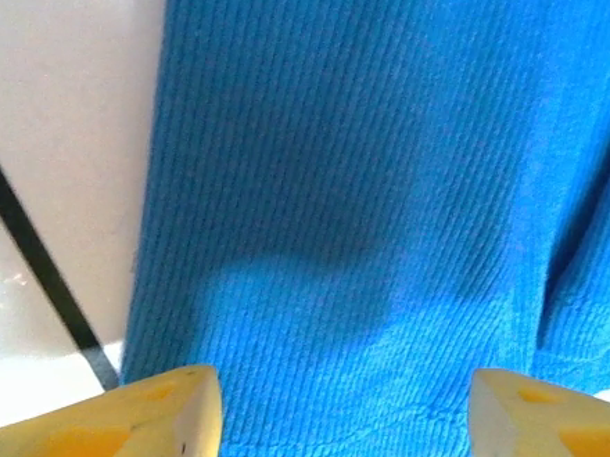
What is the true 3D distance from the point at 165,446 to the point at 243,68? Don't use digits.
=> five centimetres
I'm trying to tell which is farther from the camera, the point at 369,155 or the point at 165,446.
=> the point at 369,155
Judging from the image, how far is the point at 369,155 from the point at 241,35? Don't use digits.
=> three centimetres
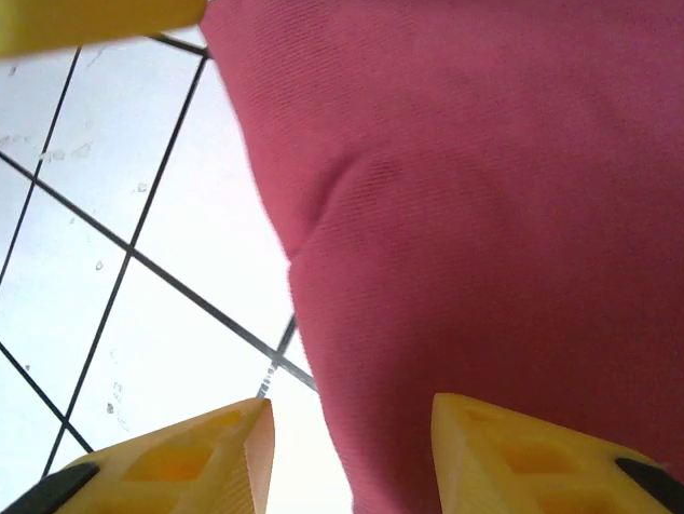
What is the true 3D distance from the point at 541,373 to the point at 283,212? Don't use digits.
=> nine centimetres
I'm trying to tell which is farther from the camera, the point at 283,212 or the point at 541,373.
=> the point at 283,212
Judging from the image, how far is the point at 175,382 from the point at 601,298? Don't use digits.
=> seventeen centimetres
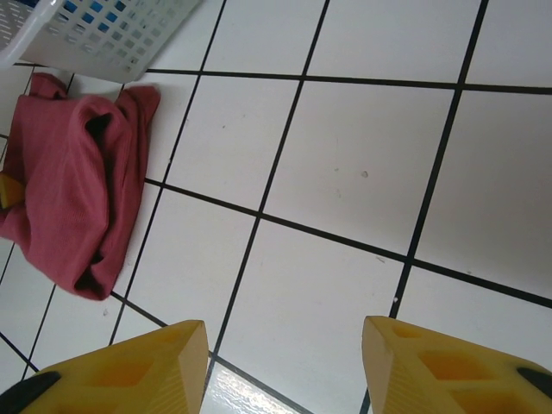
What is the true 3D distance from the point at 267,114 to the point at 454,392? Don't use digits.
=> twenty-two centimetres
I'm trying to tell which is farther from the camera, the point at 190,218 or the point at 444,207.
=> the point at 190,218
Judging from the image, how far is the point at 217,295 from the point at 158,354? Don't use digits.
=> seventeen centimetres
